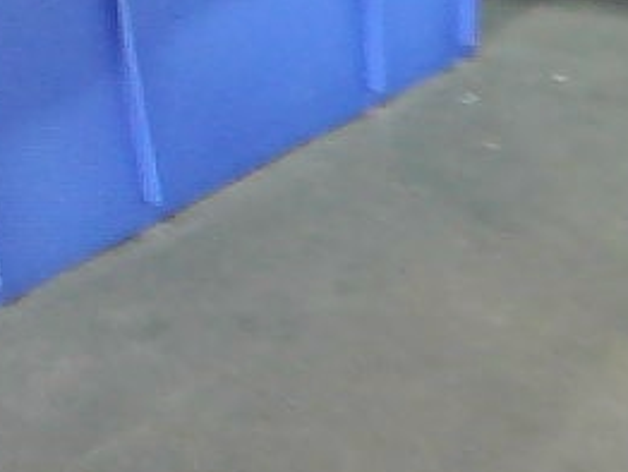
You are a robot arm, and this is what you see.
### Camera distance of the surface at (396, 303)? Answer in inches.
22.1 inches.

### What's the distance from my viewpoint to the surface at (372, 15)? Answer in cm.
73.9 centimetres.

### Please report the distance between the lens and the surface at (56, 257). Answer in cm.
60.7 centimetres.

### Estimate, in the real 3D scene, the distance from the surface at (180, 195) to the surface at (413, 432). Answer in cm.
23.9 centimetres.

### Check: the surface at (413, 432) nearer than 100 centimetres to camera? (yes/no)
Yes.

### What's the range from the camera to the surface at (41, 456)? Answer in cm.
48.5 centimetres.

